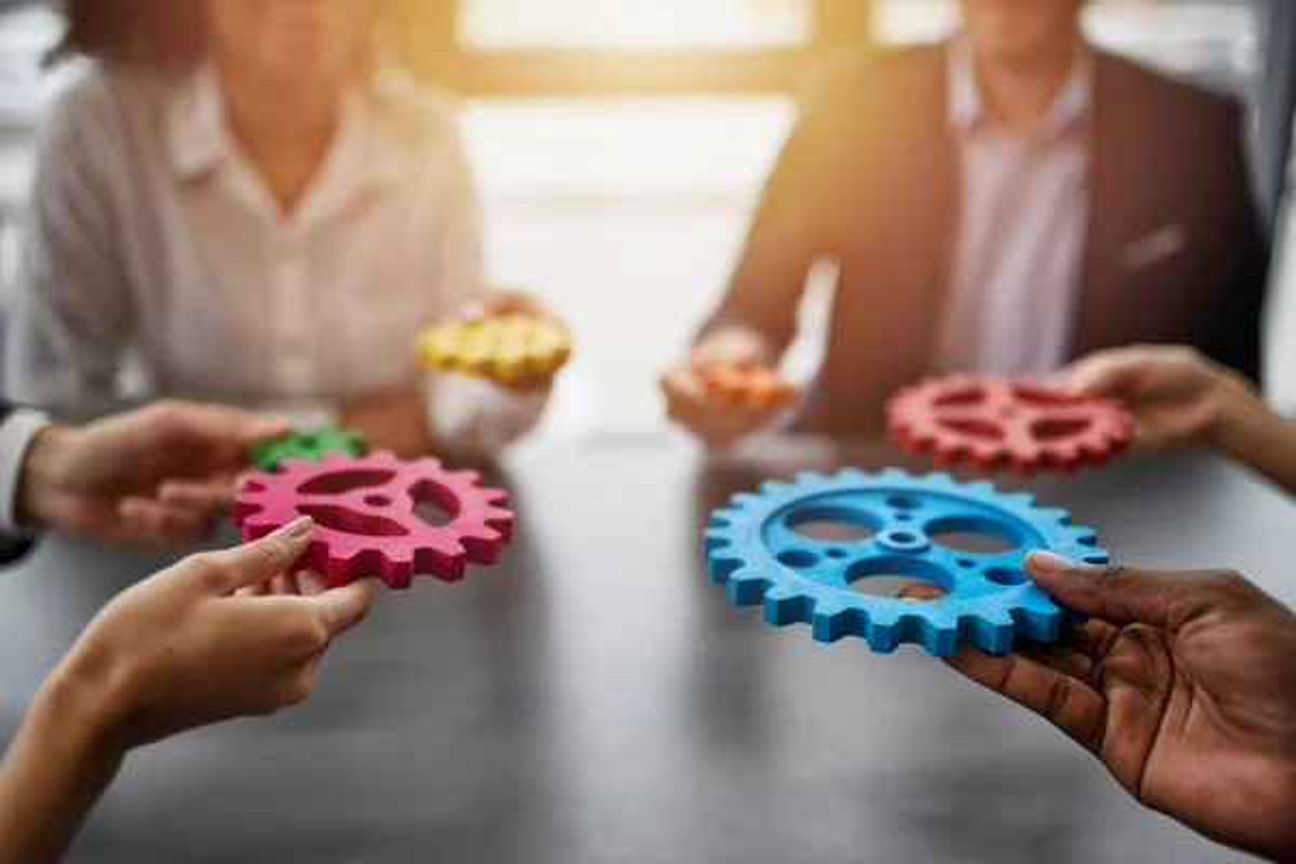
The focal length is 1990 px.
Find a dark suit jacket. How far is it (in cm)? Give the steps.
Position in the image: (908, 227)
Endpoints: (748, 245), (1253, 210)
Apparent span = √((1253 - 748)² + (245 - 210)²) = 506 px
True span ≈ 45.0 cm
Distance from the camera = focal length × true span / apparent span = 1990 × 45.0 / 506 = 177.0 cm
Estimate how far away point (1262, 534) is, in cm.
131.9
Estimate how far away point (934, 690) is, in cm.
115.2
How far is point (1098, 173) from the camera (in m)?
1.730
